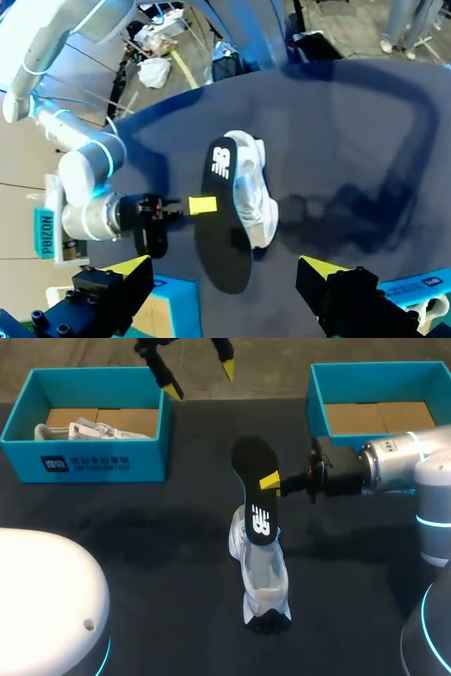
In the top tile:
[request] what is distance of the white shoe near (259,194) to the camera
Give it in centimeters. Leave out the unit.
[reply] 42
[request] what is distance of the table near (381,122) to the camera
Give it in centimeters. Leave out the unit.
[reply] 41
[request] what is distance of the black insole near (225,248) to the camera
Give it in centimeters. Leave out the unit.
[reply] 29
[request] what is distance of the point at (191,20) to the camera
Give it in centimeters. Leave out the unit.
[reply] 197
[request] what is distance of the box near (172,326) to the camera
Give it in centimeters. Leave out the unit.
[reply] 39
